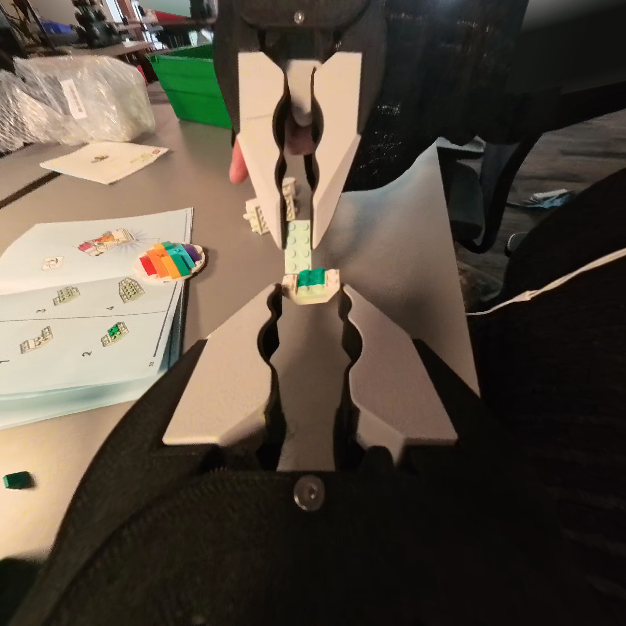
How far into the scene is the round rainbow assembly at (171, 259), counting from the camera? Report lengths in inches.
roughly 9.6 inches
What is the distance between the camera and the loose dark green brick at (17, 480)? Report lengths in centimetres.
roughly 14.7 centimetres
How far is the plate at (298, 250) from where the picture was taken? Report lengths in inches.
roughly 6.2 inches
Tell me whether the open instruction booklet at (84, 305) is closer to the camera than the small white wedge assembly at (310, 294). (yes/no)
no
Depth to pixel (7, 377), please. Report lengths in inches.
roughly 6.5 inches
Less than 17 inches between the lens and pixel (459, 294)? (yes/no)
yes
